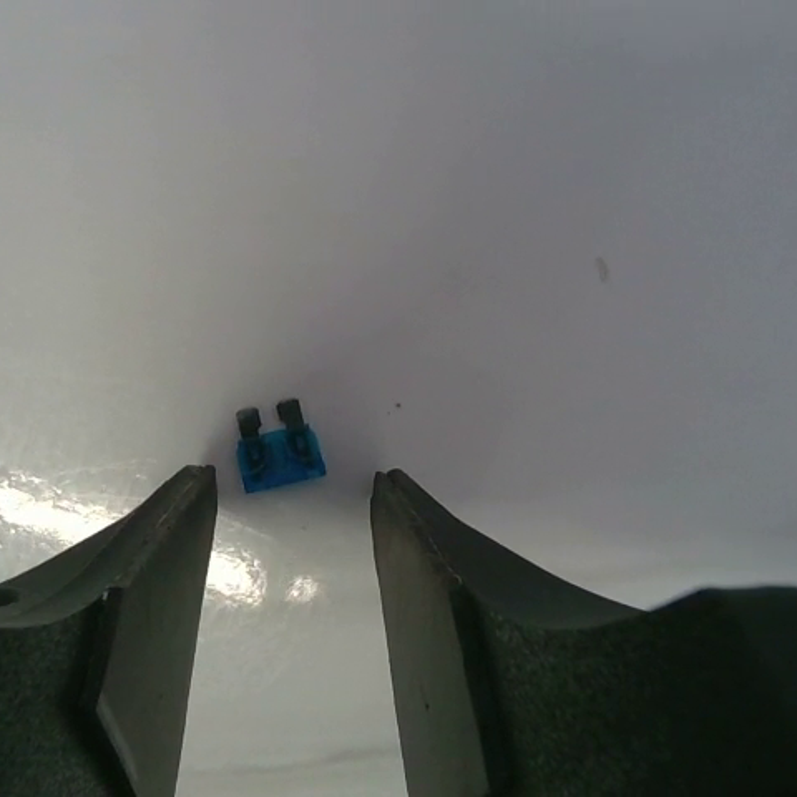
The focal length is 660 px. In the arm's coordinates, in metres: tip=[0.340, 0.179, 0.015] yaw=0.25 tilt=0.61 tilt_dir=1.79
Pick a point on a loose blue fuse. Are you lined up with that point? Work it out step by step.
Loose blue fuse: pixel (276, 452)
Going straight down, the gripper lands at: (280, 482)
Gap right in the picture ~ -0.001 m
Gap up in the picture ~ 0.008 m
Picture right, in the arm's axes = (cos(yaw), sin(yaw)) = (cos(0.25), sin(0.25)) = (0.969, 0.247)
Picture up, in the arm's axes = (-sin(yaw), cos(yaw)) = (-0.247, 0.969)
Move = gap right * picture right + gap up * picture up = -0.001 * (0.969, 0.247) + 0.008 * (-0.247, 0.969) = (-0.003, 0.008) m
Target = tip + move = (0.340, 0.179) + (-0.003, 0.008) = (0.337, 0.187) m
Distance to move = sqrt((-0.003)**2 + 0.008**2) = 0.009 m
Lined up (within 0.02 m)? 0.009 < 0.02, so yes
